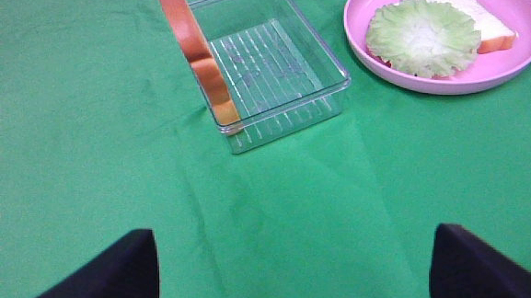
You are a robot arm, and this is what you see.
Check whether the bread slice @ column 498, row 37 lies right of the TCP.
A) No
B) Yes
B)
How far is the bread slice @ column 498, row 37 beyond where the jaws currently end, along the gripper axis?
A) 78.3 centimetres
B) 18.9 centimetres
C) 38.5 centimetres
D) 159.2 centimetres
C)
